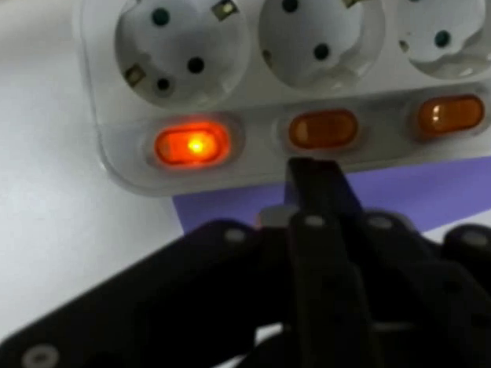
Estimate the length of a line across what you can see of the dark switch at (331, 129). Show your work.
Real size ≈ 2.3 cm
Opposite edges: (287, 133), (358, 128)
Size in pixels = sqrt((358 - 287)^2 + (133 - 128)^2) = 71 px
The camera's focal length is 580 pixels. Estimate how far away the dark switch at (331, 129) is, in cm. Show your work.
Depth = focal length * real size / size in pixels = 580 * 2.3 / 71 = 18.8 cm
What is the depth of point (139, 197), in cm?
21.6
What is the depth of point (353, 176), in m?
0.22
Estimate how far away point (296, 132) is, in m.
0.18
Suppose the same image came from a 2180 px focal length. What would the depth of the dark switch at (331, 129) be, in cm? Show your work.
Depth = focal length * real size / size in pixels = 2180 * 2.3 / 71 = 70.6 cm
